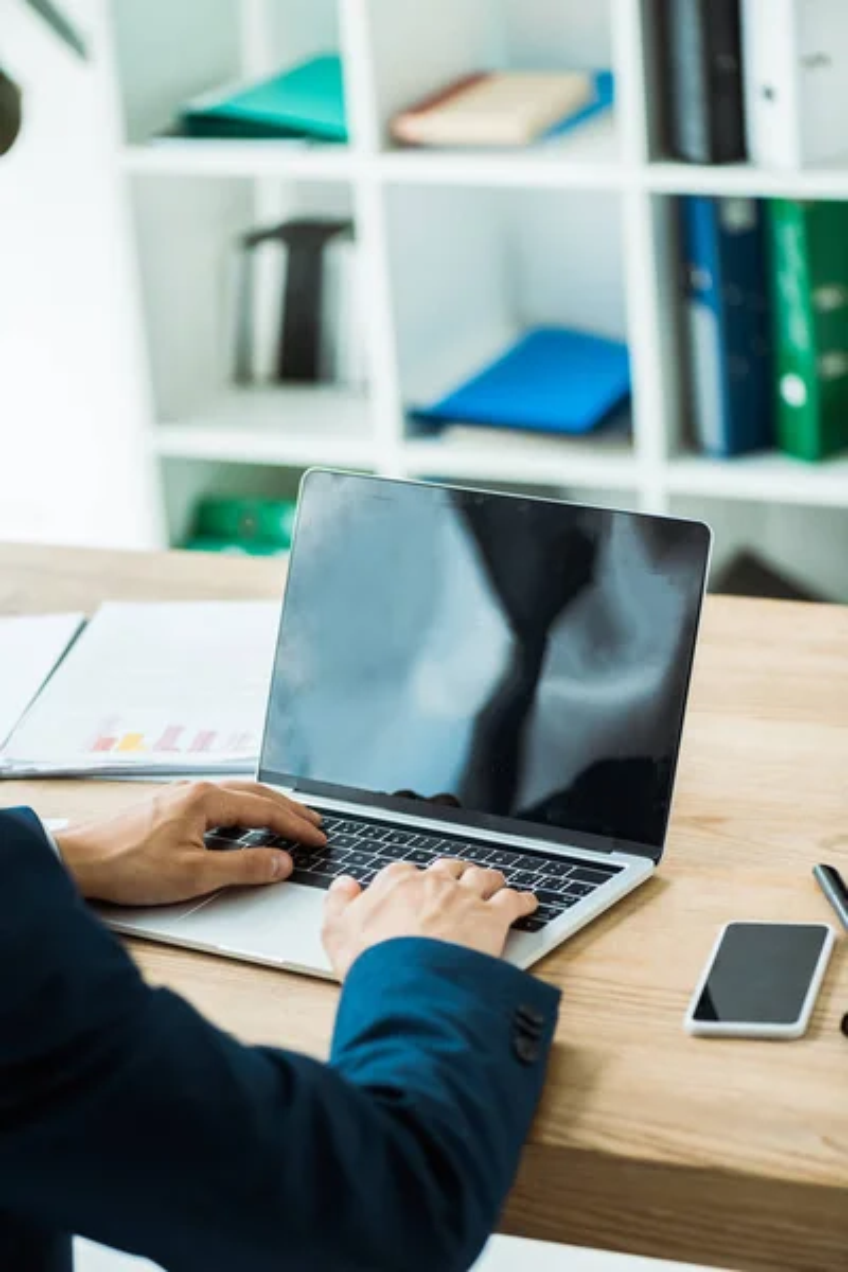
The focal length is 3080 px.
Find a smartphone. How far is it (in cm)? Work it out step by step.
Pixel: (762, 980)
Edge pixels: (687, 1031), (832, 929)
Span in pixels = √((832 − 687)² + (1031 − 929)²) = 177 px
Real span ≈ 11.0 cm
Depth = focal length × real span / span in pixels = 3080 × 11.0 / 177 = 191.4 cm
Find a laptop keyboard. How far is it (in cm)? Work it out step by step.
Pixel: (418, 849)
Edge pixels: (206, 836), (605, 882)
Span in pixels = √((605 − 206)² + (882 − 836)²) = 402 px
Real span ≈ 26.6 cm
Depth = focal length × real span / span in pixels = 3080 × 26.6 / 402 = 203.8 cm
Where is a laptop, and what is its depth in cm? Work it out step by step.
Pixel: (467, 704)
Edge pixels: (191, 946), (696, 522)
Span in pixels = √((696 − 191)² + (946 − 522)²) = 659 px
Real span ≈ 44.2 cm
Depth = focal length × real span / span in pixels = 3080 × 44.2 / 659 = 206.6 cm
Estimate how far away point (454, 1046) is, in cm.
179.4
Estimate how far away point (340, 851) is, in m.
2.054
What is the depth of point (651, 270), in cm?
310.0
